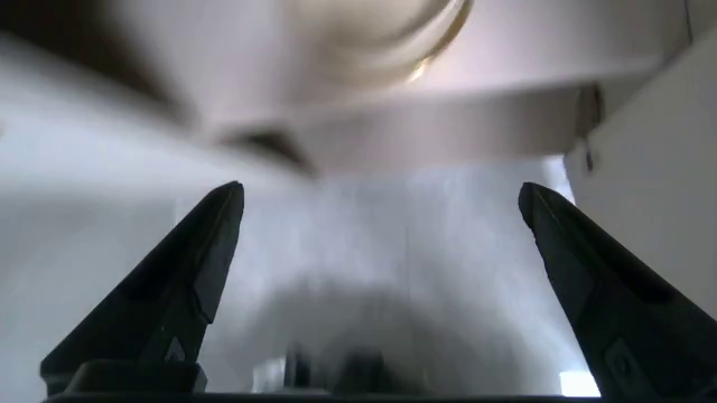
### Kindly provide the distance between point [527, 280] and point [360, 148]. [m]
Approx. 0.363 m

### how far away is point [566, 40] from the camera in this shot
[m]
Approx. 0.265 m

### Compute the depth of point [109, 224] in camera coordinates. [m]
Approx. 0.704 m

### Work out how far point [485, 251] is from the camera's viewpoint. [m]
Approx. 0.649 m

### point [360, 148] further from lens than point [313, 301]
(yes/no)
No

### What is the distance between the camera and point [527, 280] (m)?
Approx. 0.621 m

